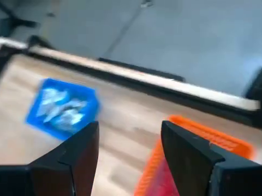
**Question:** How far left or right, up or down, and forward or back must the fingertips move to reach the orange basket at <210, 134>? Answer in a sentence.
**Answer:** Shift 12.4 cm to the right, 8.0 cm down and 12.0 cm forward.

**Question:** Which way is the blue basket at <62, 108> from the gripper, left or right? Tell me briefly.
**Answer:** From what I can see, left.

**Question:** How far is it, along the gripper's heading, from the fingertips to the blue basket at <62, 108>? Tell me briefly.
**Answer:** About 25.4 cm along the axis.

